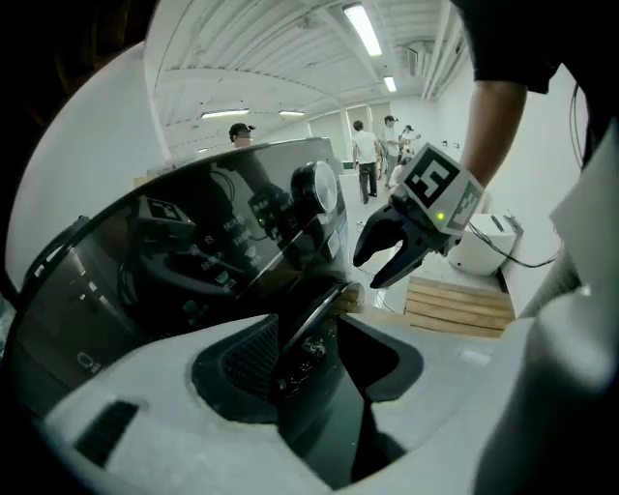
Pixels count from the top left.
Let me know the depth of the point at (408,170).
14.3 cm
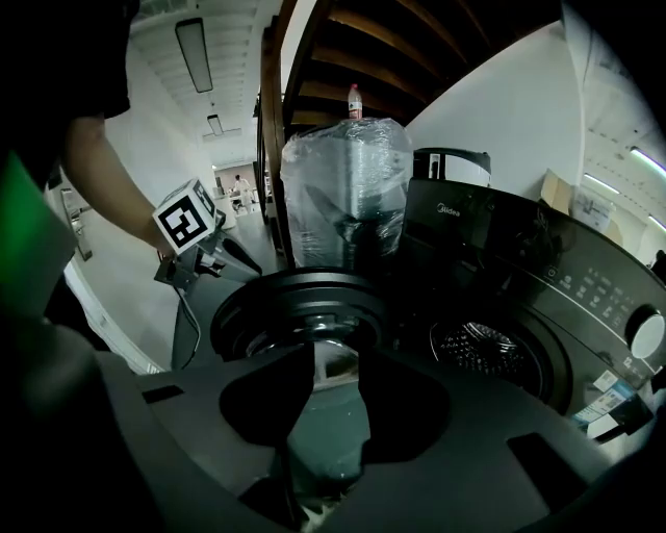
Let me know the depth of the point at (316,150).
54.9 cm
